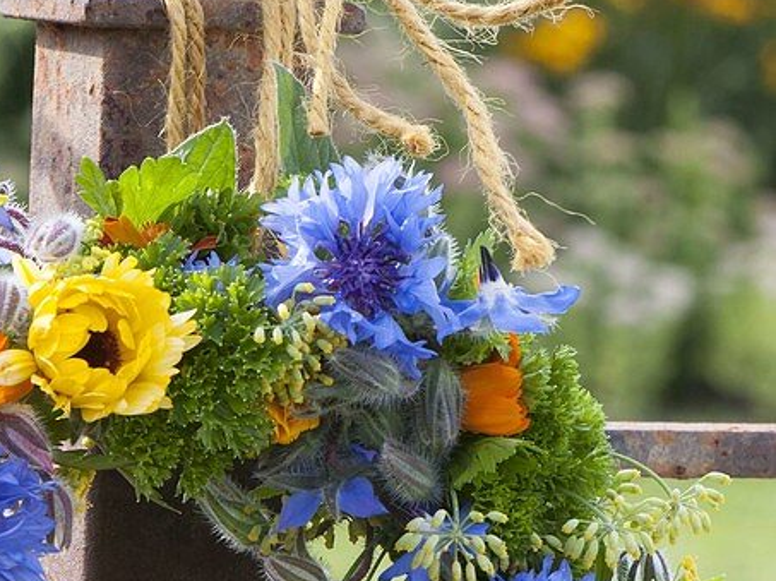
Input: how far away is the blue petal cluster at pixel (x=365, y=254) from the point at (x=540, y=443)
[A] 37.1 centimetres
[B] 19.6 centimetres
[C] 5.5 centimetres
[D] 10.4 centimetres
Output: C
Input: What's the depth of the blue petal cluster at pixel (x=365, y=254) in this frame?
[A] 64.4 centimetres
[B] 90.5 centimetres
[C] 45.9 centimetres
Output: A
Input: If I drew a straight line from the point at (x=185, y=189) to the natural twine rope at pixel (x=314, y=38), how long would it be?
[A] 6.8 centimetres
[B] 3.1 centimetres
[C] 4.6 centimetres
Output: C
Input: The natural twine rope is less than 200 centimetres from camera, true?
[A] Yes
[B] No
Output: A
Input: Depth reading at the point at (x=108, y=261)?
[A] 20.1 centimetres
[B] 64.0 centimetres
[C] 35.9 centimetres
Output: B
Input: How far is the point at (x=511, y=359) away from the point at (x=108, y=261)?
[A] 5.4 centimetres
[B] 21.2 centimetres
[C] 8.6 centimetres
[D] 13.5 centimetres
Output: C
